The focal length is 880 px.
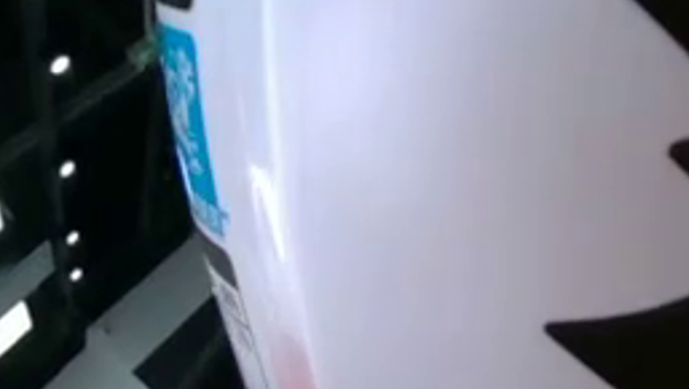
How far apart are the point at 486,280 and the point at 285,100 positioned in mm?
18

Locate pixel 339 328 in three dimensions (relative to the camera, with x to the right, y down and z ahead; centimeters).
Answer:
(0.0, 1.0, 6.3)

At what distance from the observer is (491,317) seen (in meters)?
0.059

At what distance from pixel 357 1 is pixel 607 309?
0.026 meters

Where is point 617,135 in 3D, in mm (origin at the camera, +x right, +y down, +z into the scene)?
(17, -4, 54)

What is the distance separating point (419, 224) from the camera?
5.8cm

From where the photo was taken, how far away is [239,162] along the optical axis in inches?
2.46

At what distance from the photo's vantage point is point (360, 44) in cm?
5.5

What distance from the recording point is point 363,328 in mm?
62

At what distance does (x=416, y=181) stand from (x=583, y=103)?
1.2 cm

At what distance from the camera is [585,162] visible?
0.178ft

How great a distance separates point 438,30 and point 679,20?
1.4 cm

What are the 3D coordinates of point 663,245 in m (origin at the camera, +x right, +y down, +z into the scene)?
(0.021, 0.003, 0.056)

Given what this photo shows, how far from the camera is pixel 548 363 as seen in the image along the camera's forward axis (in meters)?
0.059

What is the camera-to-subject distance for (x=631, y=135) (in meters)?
0.053

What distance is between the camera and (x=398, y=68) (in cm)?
5.5

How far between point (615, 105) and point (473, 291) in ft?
0.051
